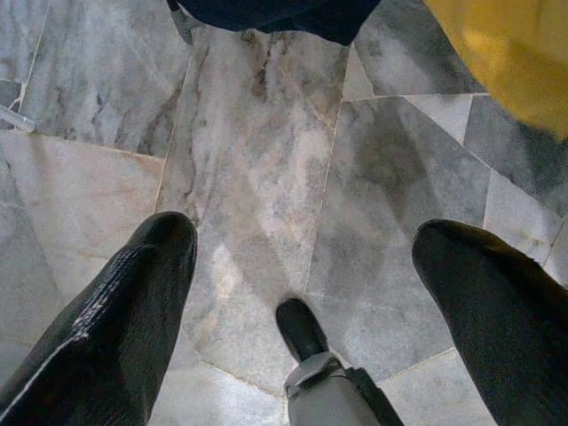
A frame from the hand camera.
The range from the camera to the grey marble floor located at <257, 177> is 68.4 centimeters.
The spot at <310, 190> lies at roughly 68.0 centimeters from the camera.
The range from the camera to the spot at <92, 122> is 70.1 centimeters.
The camera is separated from the spot at <38, 44> by 71.9 centimeters.
